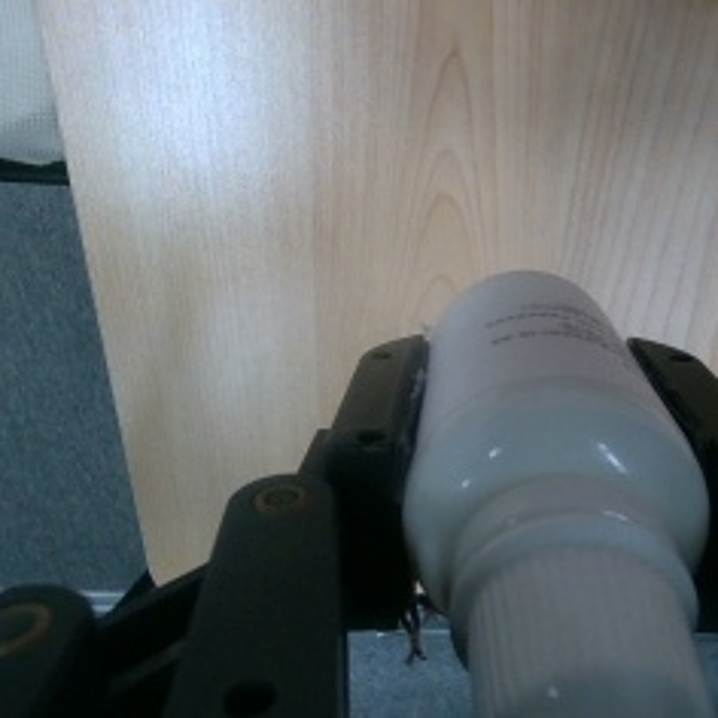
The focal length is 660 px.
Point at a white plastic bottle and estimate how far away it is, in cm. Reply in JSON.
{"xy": [555, 488], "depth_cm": 6.9}
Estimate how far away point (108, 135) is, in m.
0.21
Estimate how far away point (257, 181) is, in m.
0.22
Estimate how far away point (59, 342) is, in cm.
88.9
